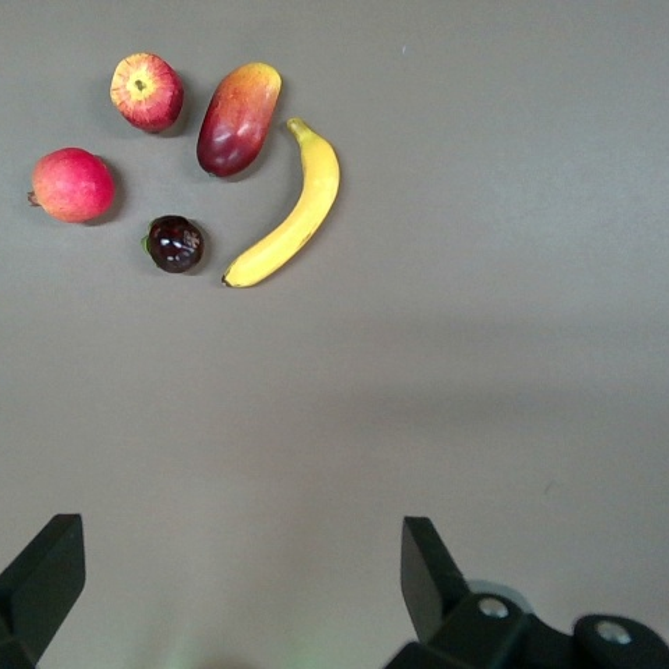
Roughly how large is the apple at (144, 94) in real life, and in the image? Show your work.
Real size ≈ 6.5 cm
Edges: (123, 116), (170, 69)
Size in pixels = √((170 - 123)² + (116 - 69)²) = 66 px
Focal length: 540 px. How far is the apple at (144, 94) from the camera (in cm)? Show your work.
Depth = focal length · real size / size in pixels = 540 · 6.5 / 66 = 53.2 cm
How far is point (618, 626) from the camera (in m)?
0.10
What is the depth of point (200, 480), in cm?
65.4
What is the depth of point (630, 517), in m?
0.65
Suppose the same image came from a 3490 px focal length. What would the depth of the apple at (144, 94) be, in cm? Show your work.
Depth = focal length · real size / size in pixels = 3490 · 6.5 / 66 = 343.7 cm
